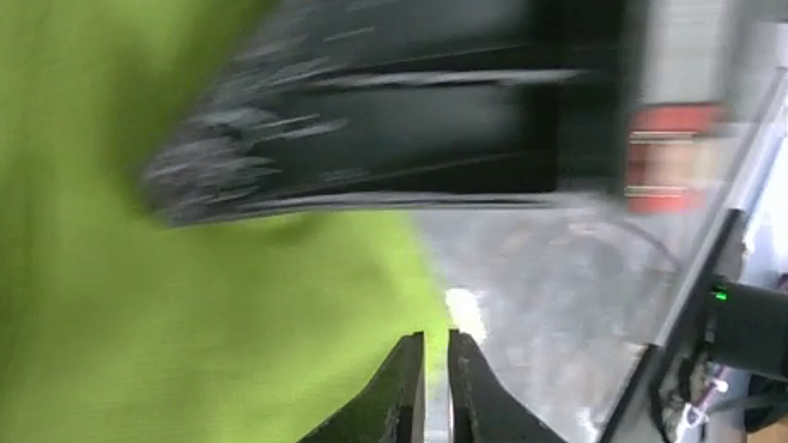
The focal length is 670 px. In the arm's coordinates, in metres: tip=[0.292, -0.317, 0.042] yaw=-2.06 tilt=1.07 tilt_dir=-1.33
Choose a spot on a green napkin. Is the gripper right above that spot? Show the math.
Green napkin: at (62, 16)
Spot straight below the gripper: (317, 317)
Gap right in the picture ≈ -0.055 m
Gap up in the picture ≈ 0.068 m
Picture right, in the arm's axes = (cos(yaw), sin(yaw)) = (cos(-2.06), sin(-2.06)) = (-0.470, -0.883)
Picture up, in the arm's axes = (-sin(yaw), cos(yaw)) = (0.883, -0.470)
Move = gap right * picture right + gap up * picture up = -0.055 * (-0.470, -0.883) + 0.068 * (0.883, -0.470) = (0.086, 0.017) m
New position = tip + move = (0.292, -0.317) + (0.086, 0.017) = (0.378, -0.300) m
Length of the move = sqrt(0.086^2 + 0.017^2) = 0.088 m
Lined up (within 0.02 m)? 0.088 >= 0.02, so no
